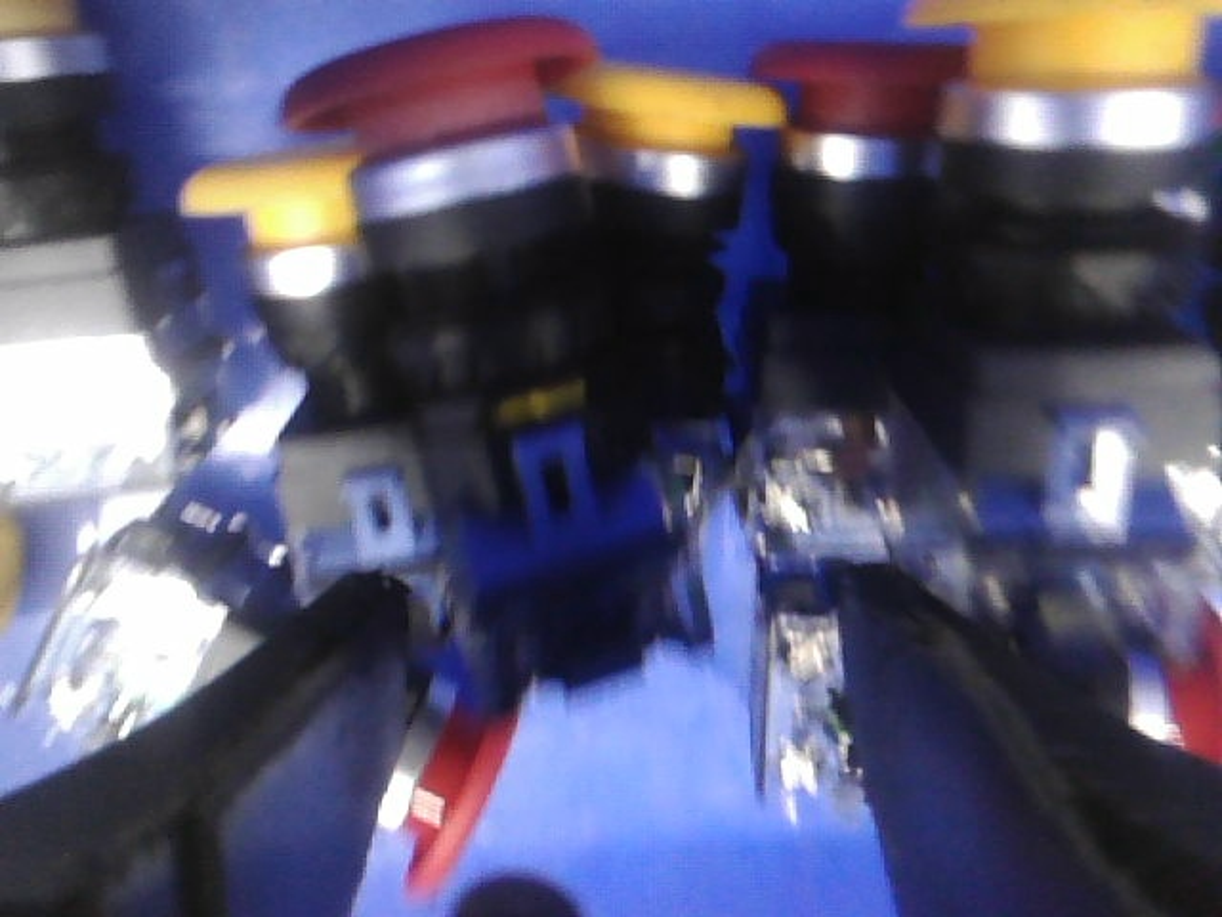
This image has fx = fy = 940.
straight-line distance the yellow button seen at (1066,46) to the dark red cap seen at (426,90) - 0.07 metres
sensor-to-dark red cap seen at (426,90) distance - 0.10 metres
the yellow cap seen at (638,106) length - 0.03 metres
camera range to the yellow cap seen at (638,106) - 0.13 metres
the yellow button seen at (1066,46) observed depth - 0.10 metres
